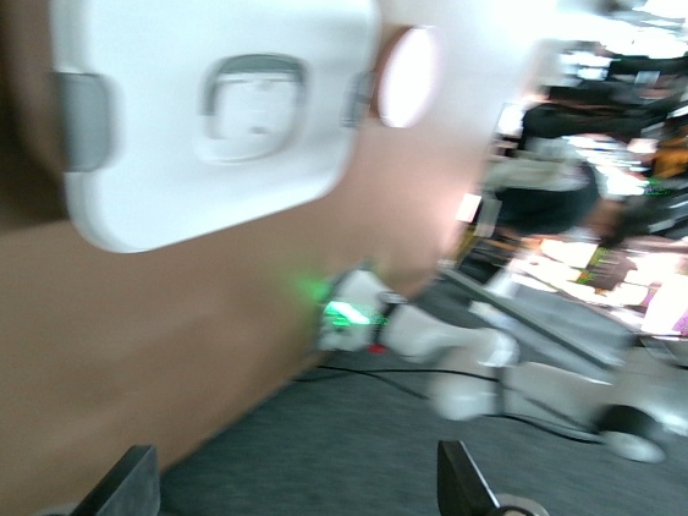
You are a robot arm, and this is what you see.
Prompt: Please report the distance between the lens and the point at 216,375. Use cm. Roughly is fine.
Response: Roughly 88 cm.

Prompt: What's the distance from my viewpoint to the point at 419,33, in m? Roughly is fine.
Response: Roughly 0.87 m.

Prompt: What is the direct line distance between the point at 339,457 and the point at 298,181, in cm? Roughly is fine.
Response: Roughly 72 cm.

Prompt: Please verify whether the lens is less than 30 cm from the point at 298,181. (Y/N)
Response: N.

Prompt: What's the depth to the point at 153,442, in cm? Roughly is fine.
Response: Roughly 81 cm.

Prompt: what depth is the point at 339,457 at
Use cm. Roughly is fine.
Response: Roughly 103 cm.

